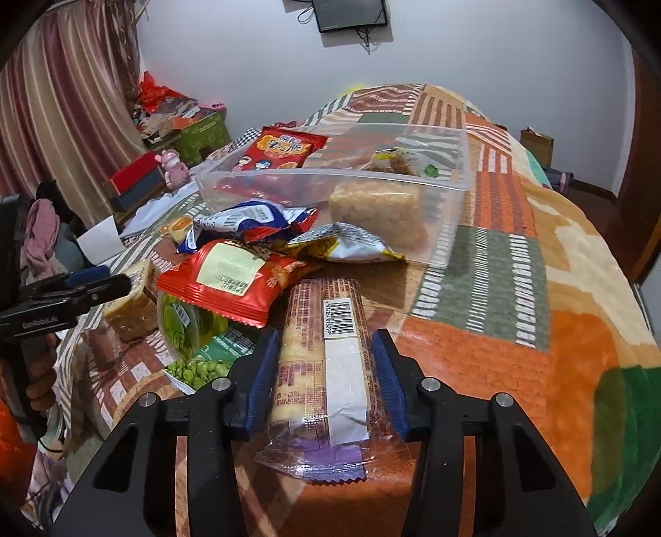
<question>For this image, determine the depth of the surface at (x=151, y=246).</question>
<answer>29.9 cm</answer>
<question>How far into the scene is the surface at (x=341, y=254), counting from the camera?</question>
<answer>16.0 cm</answer>
<question>Can you estimate how far the surface at (x=151, y=246) is from the surface at (x=259, y=118)?</question>
<answer>166.1 cm</answer>
